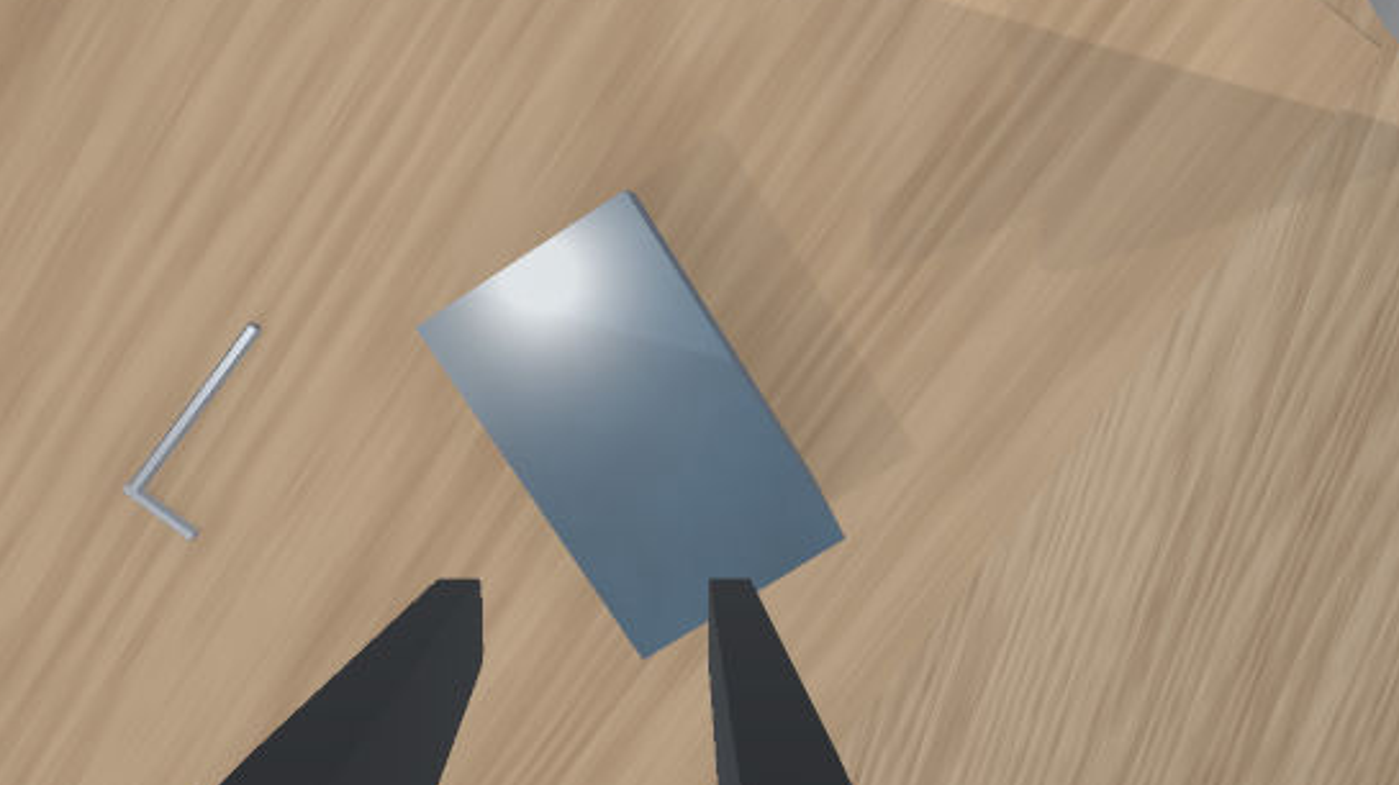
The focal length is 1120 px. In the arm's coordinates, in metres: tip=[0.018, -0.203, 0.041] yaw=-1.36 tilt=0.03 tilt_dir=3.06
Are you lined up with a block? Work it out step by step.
Block: at (632, 422)
Spot straight below the gripper: (632, 437)
Offset right in the image ≈ 0.000 m
Offset up in the image ≈ 0.003 m
Image right, in the arm's axes = (cos(yaw), sin(yaw)) = (cos(-1.36), sin(-1.36)) = (0.209, -0.978)
Image up, in the arm's axes = (-sin(yaw), cos(yaw)) = (0.978, 0.209)
Move = offset right × image right + offset up × image up = 0.000 × (0.209, -0.978) + 0.003 × (0.978, 0.209) = (0.003, 0.001) m
Goal = tip + move = (0.018, -0.203) + (0.003, 0.001) = (0.021, -0.202) m
Distance to move = √(0.003² + 0.001²) = 0.003 m
Lined up (within 0.02 m)? 0.003 < 0.02, so yes
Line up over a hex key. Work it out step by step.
Hex key: at (180, 432)
Spot straight below the gripper: (632, 437)
Offset right in the image ≈ -0.136 m
Offset up in the image ≈ -0.011 m
Image right, in the arm's axes = (cos(yaw), sin(yaw)) = (cos(-1.36), sin(-1.36)) = (0.209, -0.978)
Image up, in the arm's axes = (-sin(yaw), cos(yaw)) = (0.978, 0.209)
Move = offset right × image right + offset up × image up = -0.136 × (0.209, -0.978) + (-0.011) × (0.978, 0.209) = (-0.039, 0.131) m
Goal = tip + move = (0.018, -0.203) + (-0.039, 0.131) = (-0.021, -0.072) m
Distance to move = √((-0.039)² + 0.131²) = 0.137 m
Lined up before the move (within 0.02 m)? 0.137 ≥ 0.02, so no
